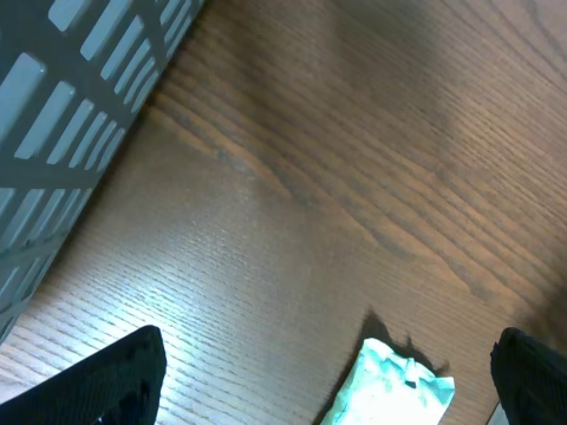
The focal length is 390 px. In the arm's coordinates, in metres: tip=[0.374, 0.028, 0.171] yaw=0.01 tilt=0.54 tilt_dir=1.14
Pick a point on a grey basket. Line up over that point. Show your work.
Grey basket: at (57, 63)
Going straight down, the gripper lands at: (261, 266)
Gap right in the picture: about -0.070 m
Gap up in the picture: about 0.075 m
Picture right, in the arm's axes = (cos(yaw), sin(yaw)) = (cos(0.01), sin(0.01)) = (1.000, 0.010)
Picture up, in the arm's axes = (-sin(yaw), cos(yaw)) = (-0.010, 1.000)
Move = gap right * picture right + gap up * picture up = -0.070 * (1.000, 0.010) + 0.075 * (-0.010, 1.000) = (-0.071, 0.074) m
Target = tip + move = (0.374, 0.028) + (-0.071, 0.074) = (0.303, 0.102) m
Distance to move = sqrt((-0.071)^2 + 0.074^2) = 0.103 m
Lined up before the move (within 0.02 m)? 0.103 >= 0.02, so no
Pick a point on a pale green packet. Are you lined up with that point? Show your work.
Pale green packet: at (392, 393)
Going straight down, the gripper lands at: (261, 266)
Gap right in the picture: about 0.089 m
Gap up in the picture: about -0.088 m
Picture right, in the arm's axes = (cos(yaw), sin(yaw)) = (cos(0.01), sin(0.01)) = (1.000, 0.010)
Picture up, in the arm's axes = (-sin(yaw), cos(yaw)) = (-0.010, 1.000)
Move = gap right * picture right + gap up * picture up = 0.089 * (1.000, 0.010) + (-0.088) * (-0.010, 1.000) = (0.090, -0.087) m
Target = tip + move = (0.374, 0.028) + (0.090, -0.087) = (0.464, -0.059) m
Distance to move = sqrt(0.090^2 + (-0.087)^2) = 0.125 m
Lined up (within 0.02 m)? 0.125 >= 0.02, so no
